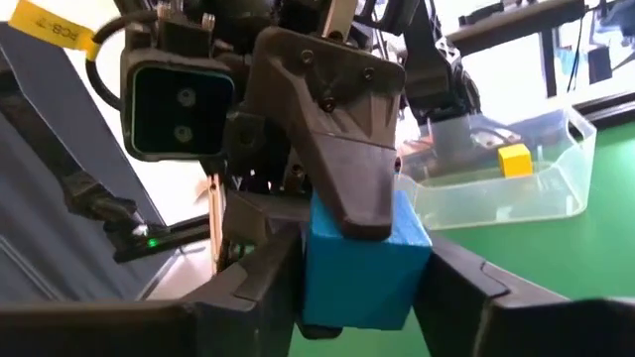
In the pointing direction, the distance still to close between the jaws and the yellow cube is 282 mm.
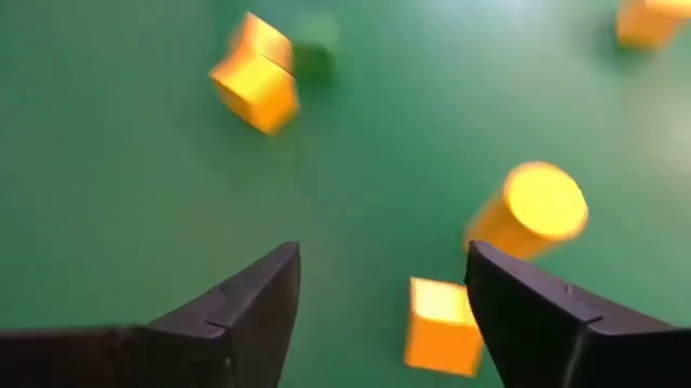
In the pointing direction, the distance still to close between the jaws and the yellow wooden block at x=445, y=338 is 26 mm.
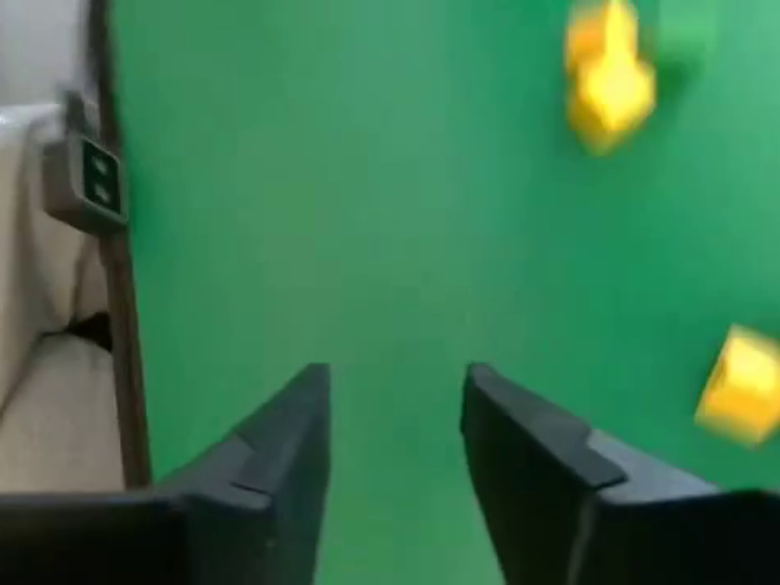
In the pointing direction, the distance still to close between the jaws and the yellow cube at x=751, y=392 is 119 mm.
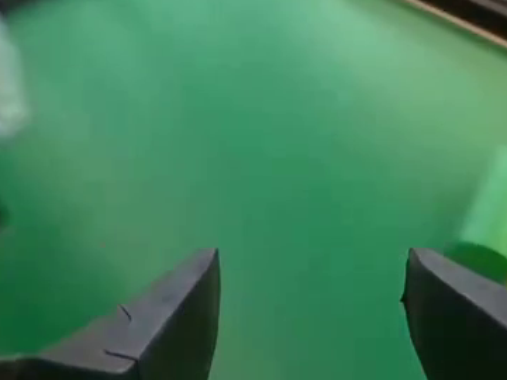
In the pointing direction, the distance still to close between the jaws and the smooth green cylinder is 89 mm.
